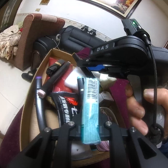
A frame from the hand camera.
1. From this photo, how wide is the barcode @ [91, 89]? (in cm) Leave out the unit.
1.3
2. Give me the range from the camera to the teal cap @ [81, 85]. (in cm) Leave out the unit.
15.1
